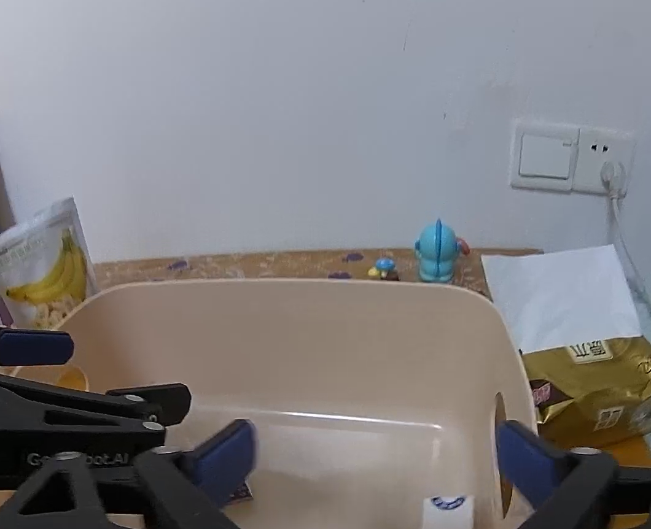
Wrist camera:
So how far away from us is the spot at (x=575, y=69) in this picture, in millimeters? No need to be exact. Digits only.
473
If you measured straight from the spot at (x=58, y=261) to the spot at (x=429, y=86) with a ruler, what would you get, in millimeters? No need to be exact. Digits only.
476
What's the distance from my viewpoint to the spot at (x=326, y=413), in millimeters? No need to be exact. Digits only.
340
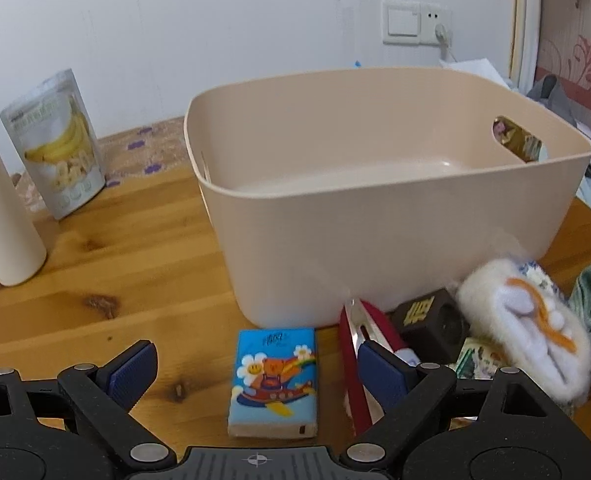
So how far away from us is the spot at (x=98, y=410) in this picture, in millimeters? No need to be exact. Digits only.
67
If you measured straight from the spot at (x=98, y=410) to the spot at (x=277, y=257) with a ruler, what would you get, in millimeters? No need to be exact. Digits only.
122
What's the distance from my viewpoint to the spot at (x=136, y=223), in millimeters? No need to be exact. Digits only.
350
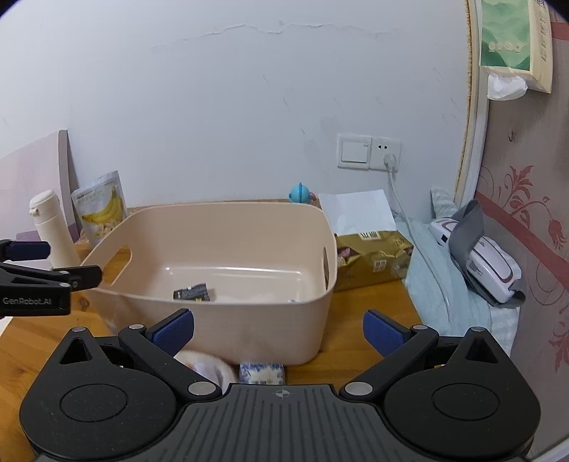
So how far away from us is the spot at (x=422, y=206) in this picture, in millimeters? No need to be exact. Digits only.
717
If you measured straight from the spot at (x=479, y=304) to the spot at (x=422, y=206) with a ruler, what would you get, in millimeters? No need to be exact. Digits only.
391
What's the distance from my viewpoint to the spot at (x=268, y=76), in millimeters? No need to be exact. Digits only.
528
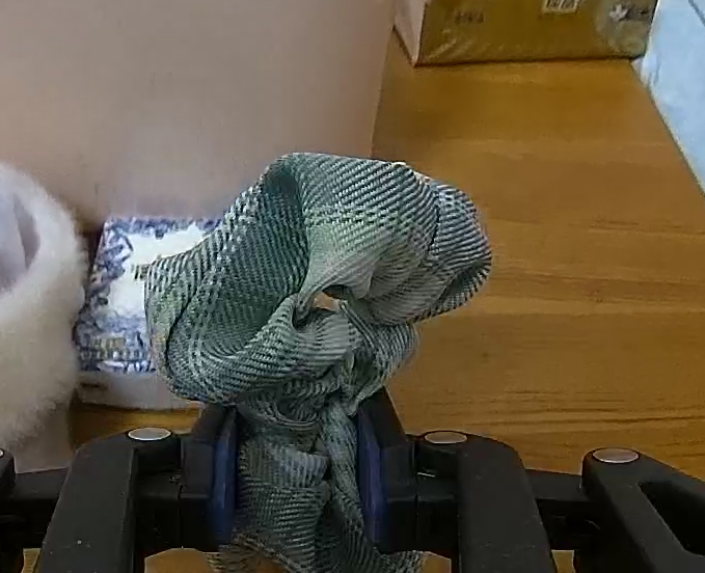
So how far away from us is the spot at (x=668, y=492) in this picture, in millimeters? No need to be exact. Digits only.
85
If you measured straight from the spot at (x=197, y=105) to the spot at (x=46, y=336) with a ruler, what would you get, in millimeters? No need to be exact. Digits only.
80
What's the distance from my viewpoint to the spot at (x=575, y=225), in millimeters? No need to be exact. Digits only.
297
